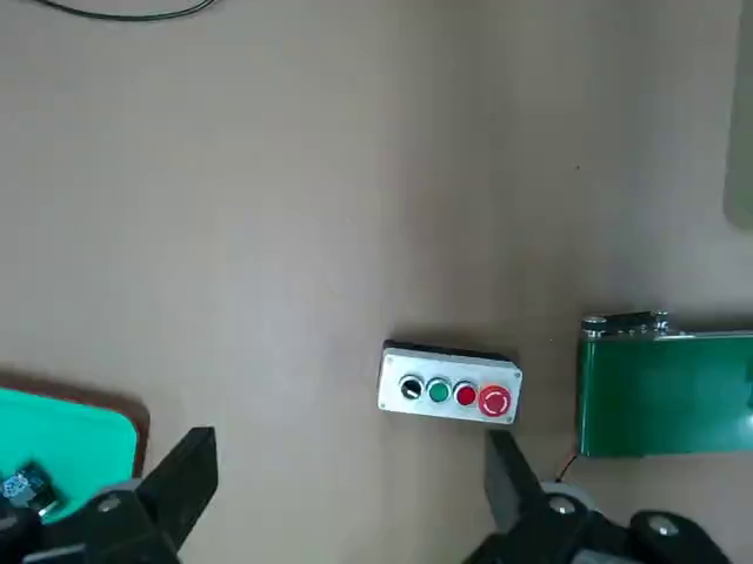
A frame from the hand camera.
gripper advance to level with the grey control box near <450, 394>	37.9cm
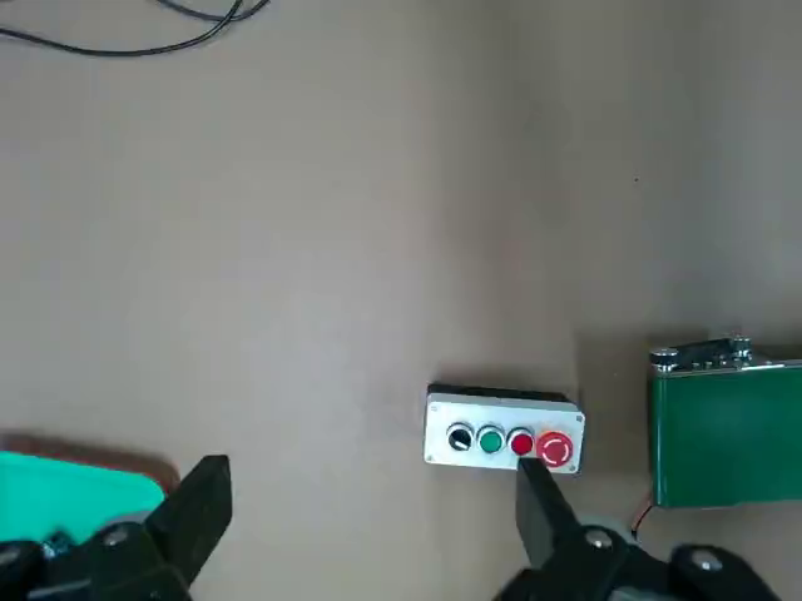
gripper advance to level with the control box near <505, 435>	35.6cm
